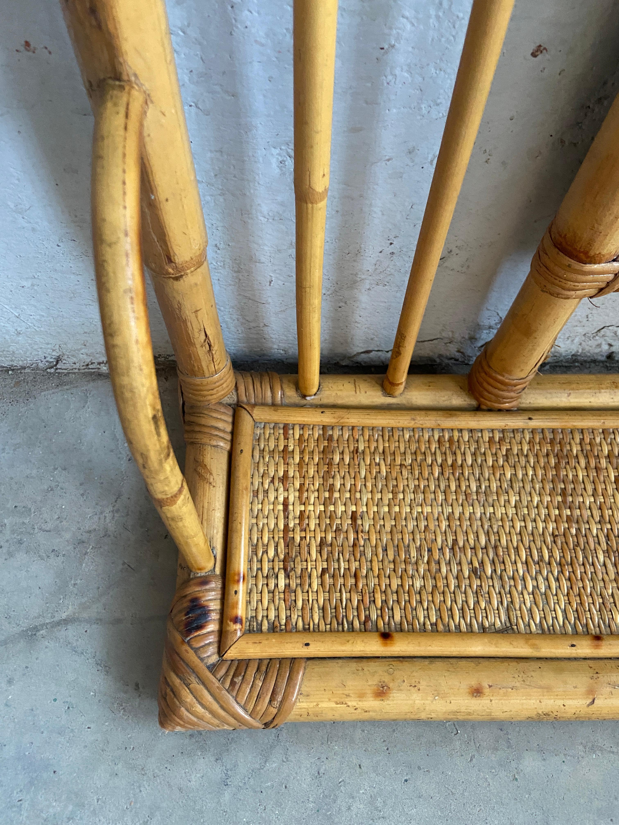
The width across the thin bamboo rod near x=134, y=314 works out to 16 mm.
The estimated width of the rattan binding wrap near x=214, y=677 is 77 mm.
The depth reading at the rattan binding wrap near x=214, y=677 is 359 mm.
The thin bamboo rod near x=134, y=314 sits 244 mm from the camera.
